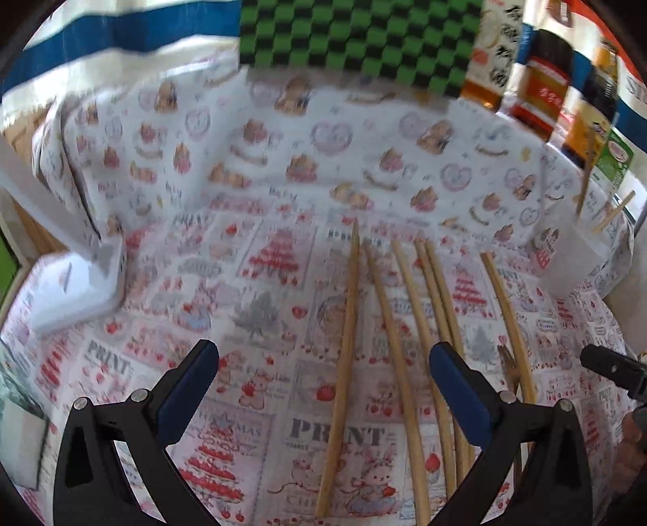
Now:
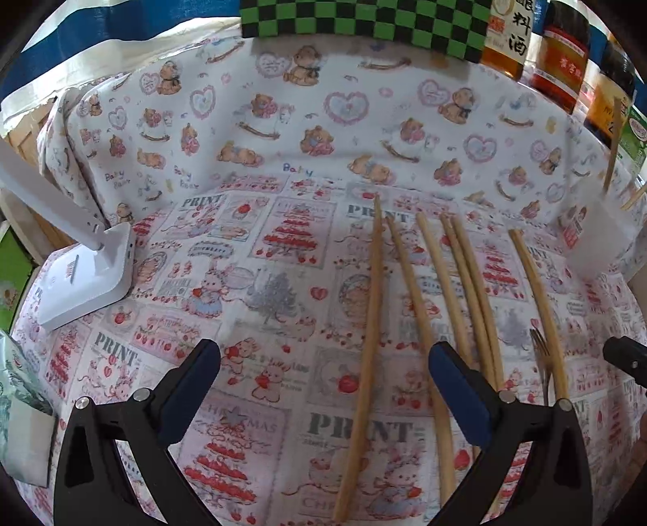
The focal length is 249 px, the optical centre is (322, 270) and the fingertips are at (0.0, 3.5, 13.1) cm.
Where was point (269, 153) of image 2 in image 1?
[257, 177]
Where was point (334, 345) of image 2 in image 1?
[313, 359]
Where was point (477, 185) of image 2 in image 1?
[452, 212]
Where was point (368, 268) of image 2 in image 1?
[345, 290]
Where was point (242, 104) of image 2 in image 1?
[235, 128]
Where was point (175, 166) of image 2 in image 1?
[166, 183]
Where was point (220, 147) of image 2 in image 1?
[211, 168]
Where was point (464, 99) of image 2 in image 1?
[441, 131]
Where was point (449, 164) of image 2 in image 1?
[425, 192]
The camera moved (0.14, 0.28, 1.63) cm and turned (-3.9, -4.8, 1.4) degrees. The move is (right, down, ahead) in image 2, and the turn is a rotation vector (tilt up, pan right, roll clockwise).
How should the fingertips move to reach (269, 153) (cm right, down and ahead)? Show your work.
Match in image 1: (257, 177)
Lens distortion: small
Corrected for the turn = (257, 177) rotated by (3.9, 4.8, -1.4) degrees = (275, 161)
Shift in y = 161 - 153 = 8 px, too small to triangulate
Depth ~ 21.4 cm
Right of the camera ~ -5.0 cm
Down from the camera ~ -11.1 cm
From the fingertips = (right, down, depth) - fingertips = (-5.0, -11.1, 21.4) - (0.0, 3.5, 13.1) = (-5.0, -14.6, 8.3) cm
If I closed now, would that point be between the fingertips? no
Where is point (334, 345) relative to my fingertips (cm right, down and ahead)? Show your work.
Match in image 1: (313, 359)
Lens distortion: small
Corrected for the turn = (313, 359) rotated by (3.9, 4.8, -1.4) degrees = (336, 340)
Shift in y = 340 - 345 = -5 px, too small to triangulate
Depth ~ 13.4 cm
Right of the camera ~ 0.7 cm
Down from the camera ~ 4.2 cm
From the fingertips = (right, down, depth) - fingertips = (0.7, 4.2, 13.4) - (0.0, 3.5, 13.1) = (0.7, 0.7, 0.3) cm
If I closed now, would that point be between the fingertips? yes
